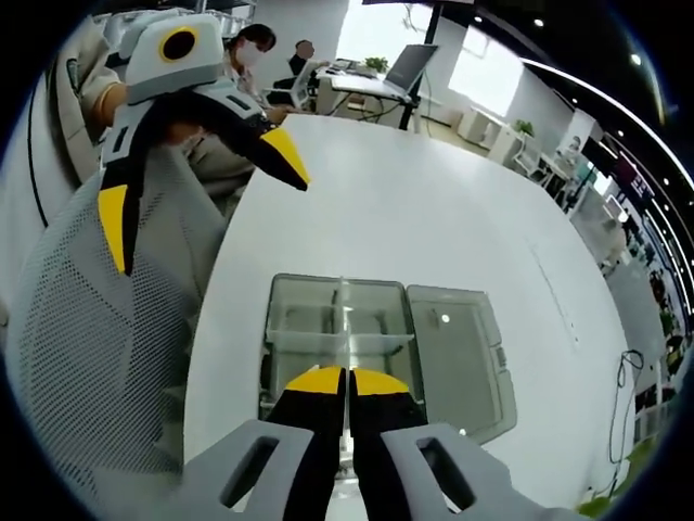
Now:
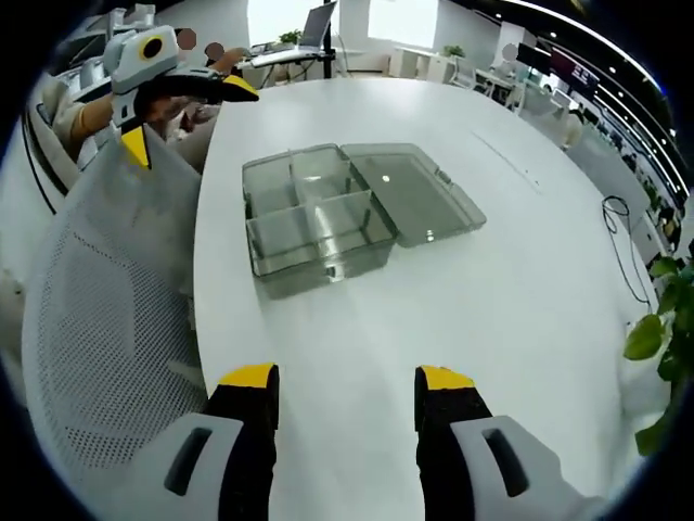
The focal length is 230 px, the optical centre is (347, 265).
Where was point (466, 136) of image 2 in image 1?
[530, 265]
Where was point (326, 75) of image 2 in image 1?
[403, 123]
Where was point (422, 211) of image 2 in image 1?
[462, 408]
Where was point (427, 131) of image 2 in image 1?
[496, 253]
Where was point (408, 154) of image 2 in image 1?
[474, 304]
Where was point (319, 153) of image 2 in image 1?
[376, 288]
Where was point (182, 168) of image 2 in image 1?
[206, 213]
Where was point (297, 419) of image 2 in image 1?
out of view
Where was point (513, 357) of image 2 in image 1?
out of view
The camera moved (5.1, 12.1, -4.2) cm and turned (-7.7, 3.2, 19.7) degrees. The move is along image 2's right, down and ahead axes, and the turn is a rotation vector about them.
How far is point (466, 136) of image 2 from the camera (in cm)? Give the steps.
Match in image 1: (530, 265)
Lens distortion: too large to triangulate
Depth by eye ≈ 40.2 cm
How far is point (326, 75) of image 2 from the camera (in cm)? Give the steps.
Match in image 1: (403, 123)
Lens distortion: too large to triangulate
Depth by eye ≈ 77.2 cm
